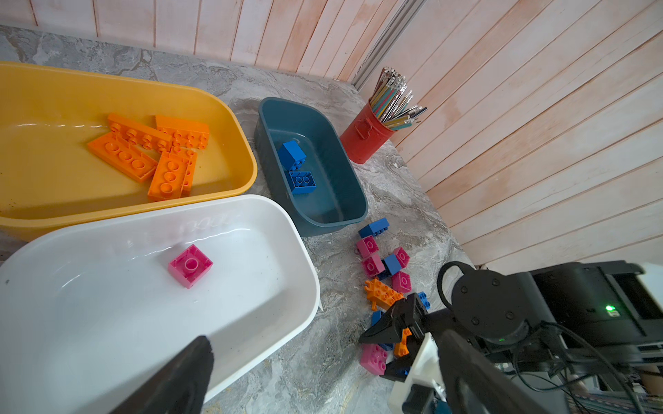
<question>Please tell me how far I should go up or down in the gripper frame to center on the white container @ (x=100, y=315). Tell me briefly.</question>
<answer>Move 8.9 centimetres down.</answer>
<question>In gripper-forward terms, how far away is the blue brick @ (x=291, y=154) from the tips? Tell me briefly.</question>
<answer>The blue brick @ (x=291, y=154): 35.6 centimetres.</answer>
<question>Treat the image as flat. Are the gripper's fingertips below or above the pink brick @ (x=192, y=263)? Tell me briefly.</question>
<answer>In the image, the gripper's fingertips are below the pink brick @ (x=192, y=263).</answer>
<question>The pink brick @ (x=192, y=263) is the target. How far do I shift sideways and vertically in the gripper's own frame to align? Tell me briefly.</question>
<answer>It's 14.7 centimetres left and 7.8 centimetres down.</answer>
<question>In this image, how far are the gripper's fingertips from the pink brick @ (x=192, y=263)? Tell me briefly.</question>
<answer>The gap is 22.5 centimetres.</answer>
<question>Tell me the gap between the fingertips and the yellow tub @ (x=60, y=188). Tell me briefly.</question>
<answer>Distance is 31.9 centimetres.</answer>
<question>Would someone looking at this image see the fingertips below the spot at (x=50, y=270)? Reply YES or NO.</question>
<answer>YES.</answer>
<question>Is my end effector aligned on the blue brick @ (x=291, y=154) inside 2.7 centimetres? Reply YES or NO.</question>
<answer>NO</answer>
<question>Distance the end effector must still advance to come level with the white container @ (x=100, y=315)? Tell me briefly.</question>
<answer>The white container: 9.5 centimetres.</answer>
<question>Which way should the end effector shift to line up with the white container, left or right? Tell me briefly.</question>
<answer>left</answer>
